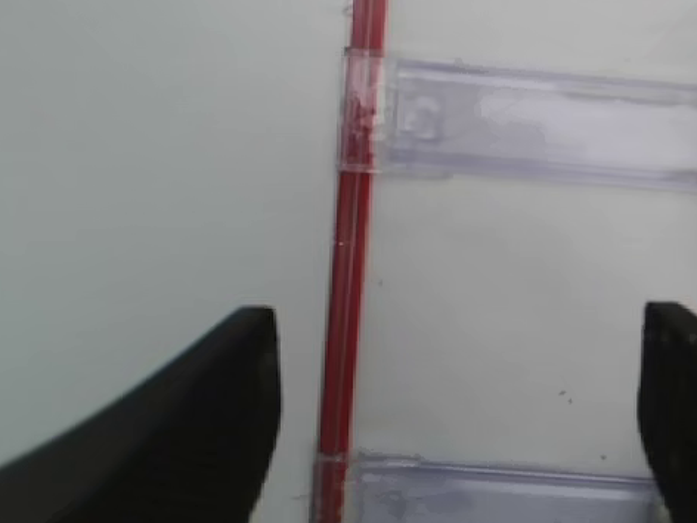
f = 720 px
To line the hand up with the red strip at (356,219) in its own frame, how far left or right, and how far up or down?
left 0.033 metres, then down 0.028 metres
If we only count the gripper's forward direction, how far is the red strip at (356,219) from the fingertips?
0.119 metres
